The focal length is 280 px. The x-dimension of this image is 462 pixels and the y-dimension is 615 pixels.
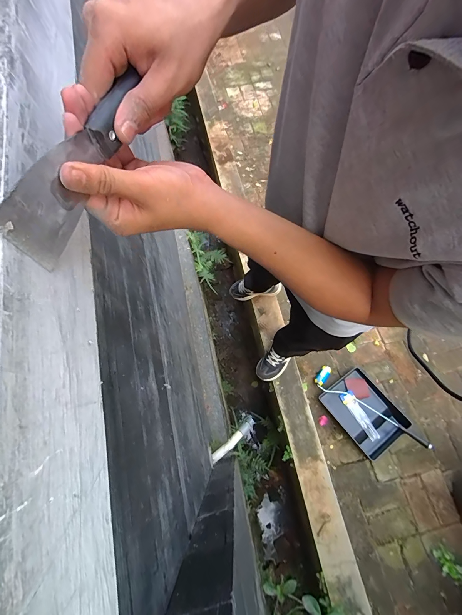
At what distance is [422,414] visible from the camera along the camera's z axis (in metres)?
1.433

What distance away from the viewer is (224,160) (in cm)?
182.0

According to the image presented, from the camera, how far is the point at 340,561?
106.4cm

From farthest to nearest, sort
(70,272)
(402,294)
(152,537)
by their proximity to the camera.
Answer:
1. (152,537)
2. (402,294)
3. (70,272)

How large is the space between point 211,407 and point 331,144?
4.004 ft

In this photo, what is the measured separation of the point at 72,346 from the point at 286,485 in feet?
6.331

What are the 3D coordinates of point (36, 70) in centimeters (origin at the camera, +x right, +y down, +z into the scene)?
(-16.8, -20.4, 23.9)

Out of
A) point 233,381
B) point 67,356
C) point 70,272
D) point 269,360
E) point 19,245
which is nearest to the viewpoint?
point 19,245

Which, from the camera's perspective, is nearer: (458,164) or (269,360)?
(458,164)

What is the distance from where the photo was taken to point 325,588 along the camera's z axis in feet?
3.298

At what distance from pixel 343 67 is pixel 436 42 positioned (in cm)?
8.7

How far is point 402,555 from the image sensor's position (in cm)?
123.7

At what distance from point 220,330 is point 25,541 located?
1908 millimetres

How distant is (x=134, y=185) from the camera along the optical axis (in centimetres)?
20.7

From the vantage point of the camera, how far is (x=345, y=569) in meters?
1.058

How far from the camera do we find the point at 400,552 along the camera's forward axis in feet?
3.990

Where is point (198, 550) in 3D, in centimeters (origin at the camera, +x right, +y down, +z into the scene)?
(-5.6, 42.5, 48.5)

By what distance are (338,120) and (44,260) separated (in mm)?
263

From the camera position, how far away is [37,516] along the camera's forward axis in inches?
5.43

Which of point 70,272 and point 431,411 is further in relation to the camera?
point 431,411

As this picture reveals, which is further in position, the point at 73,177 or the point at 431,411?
the point at 431,411

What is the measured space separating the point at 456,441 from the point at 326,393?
68.7 centimetres

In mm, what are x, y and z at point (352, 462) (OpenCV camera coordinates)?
(589, 757, 1348)
